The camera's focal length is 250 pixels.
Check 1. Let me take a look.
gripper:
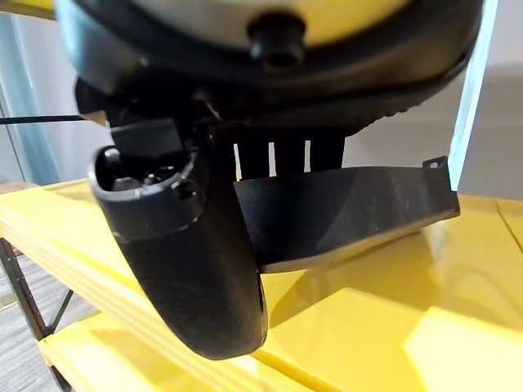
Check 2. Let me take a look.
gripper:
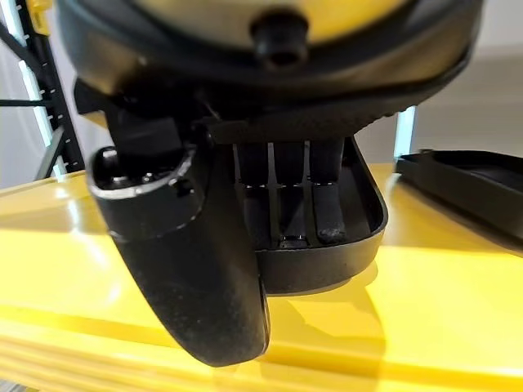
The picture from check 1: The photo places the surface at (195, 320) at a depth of 3 inches.
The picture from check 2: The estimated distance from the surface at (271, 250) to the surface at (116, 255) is 6 inches.
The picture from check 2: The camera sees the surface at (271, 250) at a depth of 4 inches.
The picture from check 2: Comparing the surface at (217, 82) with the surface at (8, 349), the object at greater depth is the surface at (8, 349).
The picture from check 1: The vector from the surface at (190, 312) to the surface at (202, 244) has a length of 1 inch.
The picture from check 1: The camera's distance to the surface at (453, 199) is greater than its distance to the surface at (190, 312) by 4 inches.
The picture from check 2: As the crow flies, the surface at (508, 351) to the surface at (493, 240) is 5 inches.
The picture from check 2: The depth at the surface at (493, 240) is 8 inches.
